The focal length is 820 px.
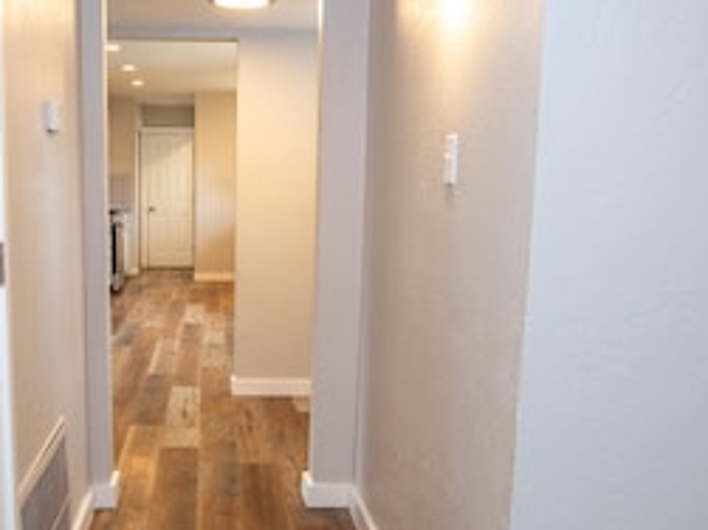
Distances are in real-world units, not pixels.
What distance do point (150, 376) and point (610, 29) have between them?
4.47 metres

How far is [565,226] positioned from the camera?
1552mm

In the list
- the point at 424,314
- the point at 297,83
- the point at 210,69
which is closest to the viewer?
the point at 424,314

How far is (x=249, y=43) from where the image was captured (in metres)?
5.22

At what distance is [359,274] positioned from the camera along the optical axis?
10.9ft

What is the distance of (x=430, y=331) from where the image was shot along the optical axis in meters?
2.24

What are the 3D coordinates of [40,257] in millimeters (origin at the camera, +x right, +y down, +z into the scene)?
(-879, -20, 2204)

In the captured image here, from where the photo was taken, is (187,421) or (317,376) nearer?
(317,376)

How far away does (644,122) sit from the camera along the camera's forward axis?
5.14 feet

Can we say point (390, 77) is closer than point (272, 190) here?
Yes

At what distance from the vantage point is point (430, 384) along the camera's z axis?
2227mm

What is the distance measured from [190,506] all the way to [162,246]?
8.77 metres

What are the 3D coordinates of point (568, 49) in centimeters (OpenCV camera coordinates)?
(36, -37, 152)

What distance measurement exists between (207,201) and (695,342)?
364 inches

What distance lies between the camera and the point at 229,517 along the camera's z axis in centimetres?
315

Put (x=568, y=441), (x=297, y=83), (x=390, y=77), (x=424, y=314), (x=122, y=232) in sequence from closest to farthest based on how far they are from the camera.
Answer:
1. (x=568, y=441)
2. (x=424, y=314)
3. (x=390, y=77)
4. (x=297, y=83)
5. (x=122, y=232)

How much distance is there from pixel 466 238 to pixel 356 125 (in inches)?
57.6

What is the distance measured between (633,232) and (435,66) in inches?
33.8

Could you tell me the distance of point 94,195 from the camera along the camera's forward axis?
306 centimetres

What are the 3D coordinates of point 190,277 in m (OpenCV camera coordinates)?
(-2.29, 0.19, 11.10)

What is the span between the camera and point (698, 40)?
1.57m

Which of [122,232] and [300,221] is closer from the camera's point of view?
[300,221]

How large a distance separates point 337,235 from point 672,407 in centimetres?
184
